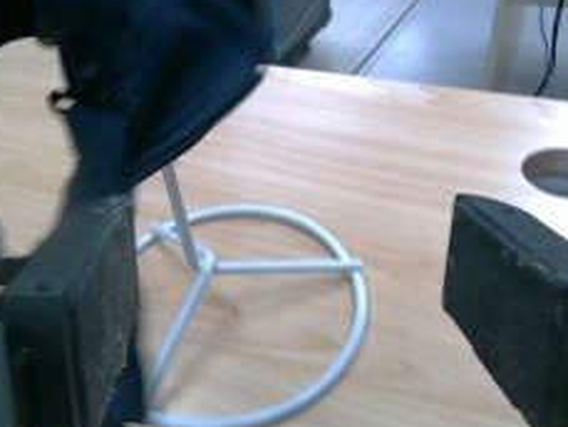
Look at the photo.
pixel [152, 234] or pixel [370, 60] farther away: Pixel [370, 60].
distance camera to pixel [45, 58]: 20.4 inches.
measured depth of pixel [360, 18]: 86.2 inches.
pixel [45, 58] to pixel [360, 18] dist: 73.5 inches.
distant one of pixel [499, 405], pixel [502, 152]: Pixel [502, 152].
